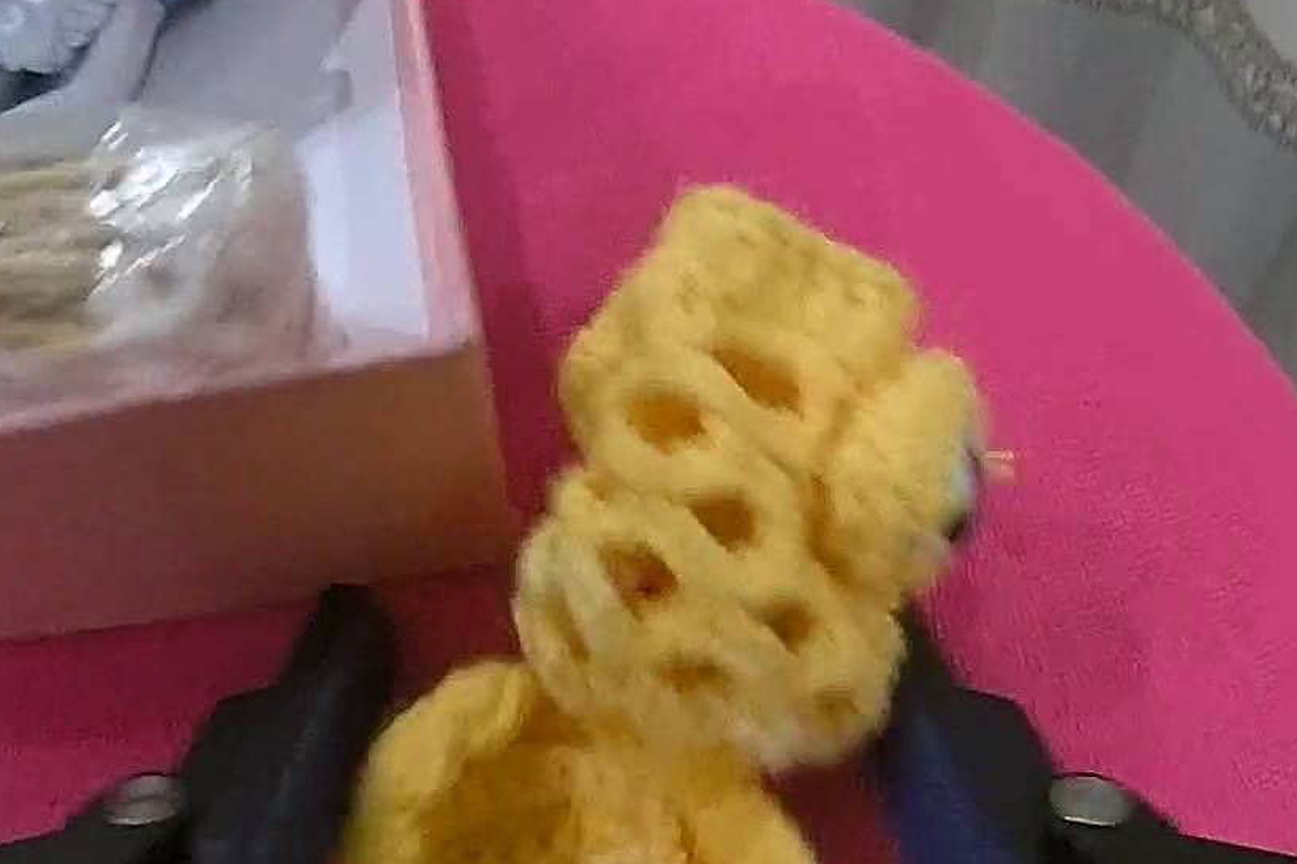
What gripper opening do I need for the yellow crochet toy at (758, 499)? (Unit: cm) No need to be exact.
4 cm
Estimate depth: the yellow crochet toy at (758, 499). (Unit: cm) No need to be exact.
8 cm
From where this photo was taken, how far away is the pink box? (Unit: cm) No need to be exact.
9 cm
